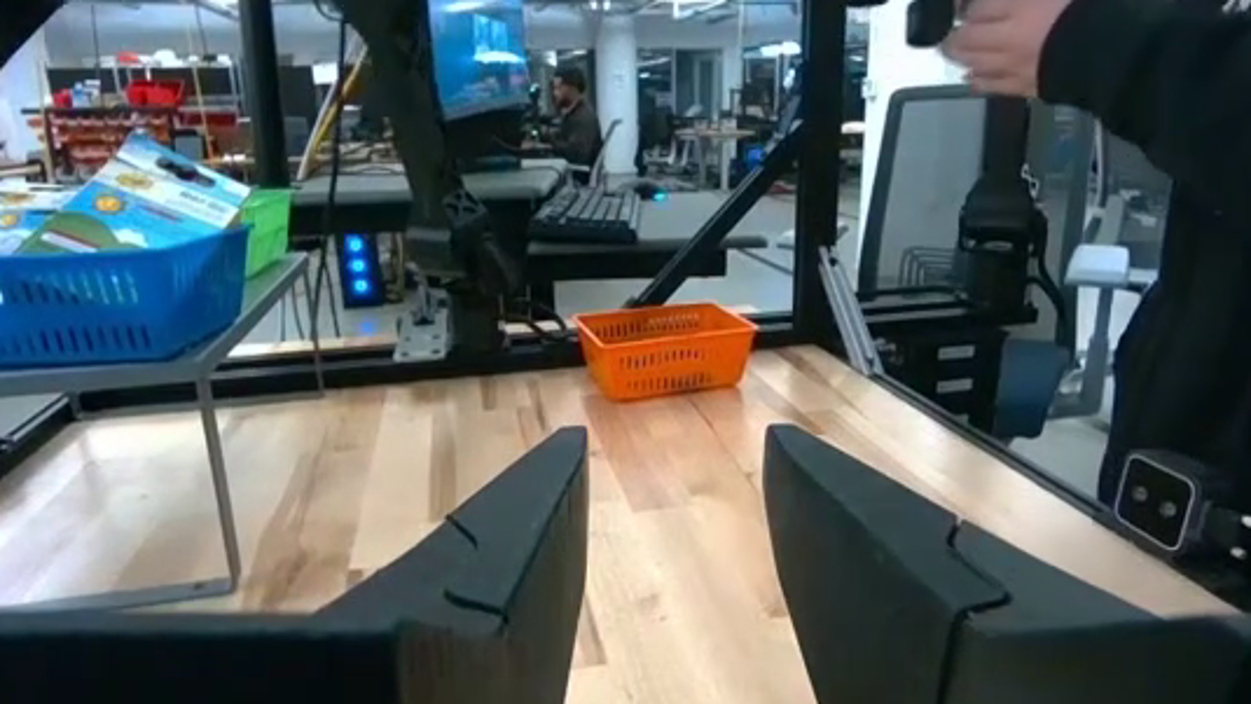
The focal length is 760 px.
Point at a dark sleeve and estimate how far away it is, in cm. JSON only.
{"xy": [1217, 87], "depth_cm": 38.1}
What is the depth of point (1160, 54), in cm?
39.8
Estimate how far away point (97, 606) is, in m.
0.401
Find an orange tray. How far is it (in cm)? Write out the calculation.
Location: (665, 349)
Edges: (585, 359), (752, 340)
Size in the image = √((752 - 585)² + (359 - 340)²) = 168 px
Physical size ≈ 15.2 cm
Depth = focal length × physical size / size in the image = 760 × 15.2 / 168 = 68.8 cm
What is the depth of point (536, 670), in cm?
6.8
